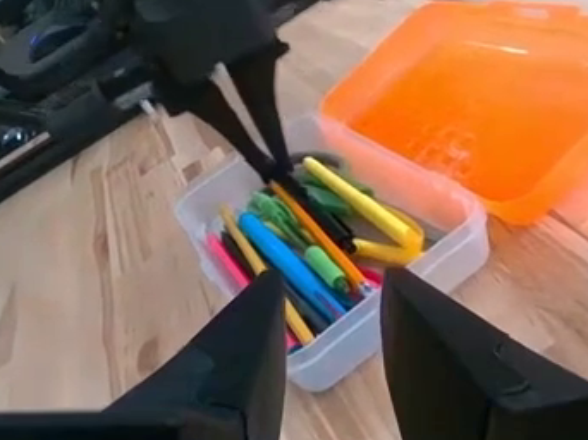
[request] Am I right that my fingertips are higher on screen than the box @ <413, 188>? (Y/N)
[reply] N
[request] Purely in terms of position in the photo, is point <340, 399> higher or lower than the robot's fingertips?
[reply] lower
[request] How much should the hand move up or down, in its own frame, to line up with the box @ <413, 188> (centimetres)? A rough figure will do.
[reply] down 6 centimetres
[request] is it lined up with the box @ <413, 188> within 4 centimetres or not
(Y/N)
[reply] N
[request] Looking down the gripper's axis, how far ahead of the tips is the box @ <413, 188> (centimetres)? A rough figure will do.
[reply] 22 centimetres
